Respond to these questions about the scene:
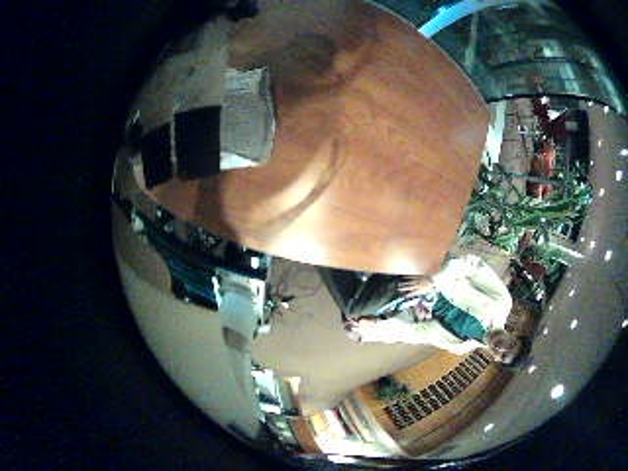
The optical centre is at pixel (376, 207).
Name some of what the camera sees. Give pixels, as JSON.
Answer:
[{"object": "cloth", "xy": [246, 108]}]

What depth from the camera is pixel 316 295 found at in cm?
112.1

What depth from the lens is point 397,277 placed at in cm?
68.7

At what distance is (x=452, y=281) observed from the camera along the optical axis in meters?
0.65

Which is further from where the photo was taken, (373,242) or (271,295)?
(271,295)

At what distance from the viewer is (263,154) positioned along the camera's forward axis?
0.566 ft

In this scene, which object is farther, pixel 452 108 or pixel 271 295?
pixel 271 295

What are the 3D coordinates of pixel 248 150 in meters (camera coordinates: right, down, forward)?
(-0.185, -0.082, 0.159)

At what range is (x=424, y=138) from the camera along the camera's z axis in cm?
29.7

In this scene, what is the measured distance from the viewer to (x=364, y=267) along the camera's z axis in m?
0.31

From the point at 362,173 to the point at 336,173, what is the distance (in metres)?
0.04

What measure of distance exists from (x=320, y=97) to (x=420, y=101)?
0.684 ft

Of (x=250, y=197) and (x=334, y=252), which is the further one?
(x=334, y=252)

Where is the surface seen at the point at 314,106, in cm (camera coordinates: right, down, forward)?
(-9.9, -16.1, 19.6)

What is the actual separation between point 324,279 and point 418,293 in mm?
503

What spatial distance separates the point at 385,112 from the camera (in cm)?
24.7

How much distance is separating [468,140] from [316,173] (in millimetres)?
408

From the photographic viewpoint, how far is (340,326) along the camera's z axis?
132.2 centimetres
